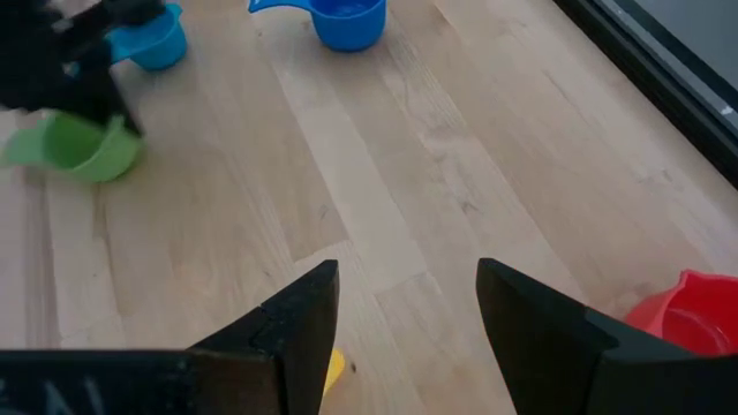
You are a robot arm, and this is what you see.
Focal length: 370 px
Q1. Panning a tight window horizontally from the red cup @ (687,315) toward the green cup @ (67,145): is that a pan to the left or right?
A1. Left

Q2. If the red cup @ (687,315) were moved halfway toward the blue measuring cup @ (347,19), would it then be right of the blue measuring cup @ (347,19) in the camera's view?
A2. Yes

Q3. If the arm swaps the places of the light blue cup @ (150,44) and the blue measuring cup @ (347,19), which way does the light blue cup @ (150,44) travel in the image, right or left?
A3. Right

